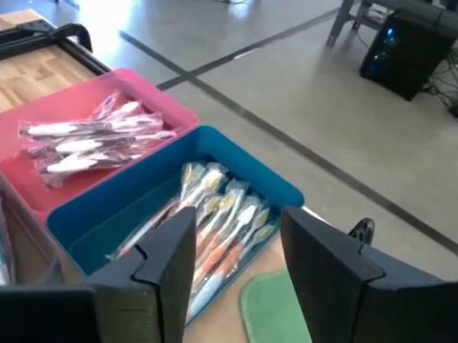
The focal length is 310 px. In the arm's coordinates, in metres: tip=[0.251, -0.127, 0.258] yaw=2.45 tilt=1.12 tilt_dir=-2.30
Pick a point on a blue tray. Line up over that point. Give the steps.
Blue tray: at (130, 208)
Spot straight below the gripper: below the picture
Gap right in the picture ≈ -0.105 m
Gap up in the picture ≈ 0.188 m
Picture right, in the arm's axes = (cos(yaw), sin(yaw)) = (cos(2.45), sin(2.45)) = (-0.770, 0.638)
Picture up, in the arm's axes = (-sin(yaw), cos(yaw)) = (-0.638, -0.770)
Move = gap right · picture right + gap up · picture up = -0.105 · (-0.770, 0.638) + 0.188 · (-0.638, -0.770) = (-0.039, -0.212) m
Target = tip + move = (0.251, -0.127) + (-0.039, -0.212) = (0.212, -0.339) m
Distance to move = √((-0.039)² + (-0.212)²) = 0.216 m
Already lined up (within 0.02 m)? 0.216 ≥ 0.02, so no
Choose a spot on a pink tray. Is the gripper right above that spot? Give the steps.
Pink tray: at (84, 129)
Spot straight below the gripper: below the picture
Gap right in the picture ≈ -0.183 m
Gap up in the picture ≈ 0.284 m
Picture right, in the arm's axes = (cos(yaw), sin(yaw)) = (cos(2.45), sin(2.45)) = (-0.770, 0.638)
Picture up, in the arm's axes = (-sin(yaw), cos(yaw)) = (-0.638, -0.770)
Move = gap right · picture right + gap up · picture up = -0.183 · (-0.770, 0.638) + 0.284 · (-0.638, -0.770) = (-0.040, -0.335) m
Target = tip + move = (0.251, -0.127) + (-0.040, -0.335) = (0.211, -0.462) m
Distance to move = √((-0.040)² + (-0.335)²) = 0.337 m
Lined up (within 0.02 m)? 0.337 ≥ 0.02, so no
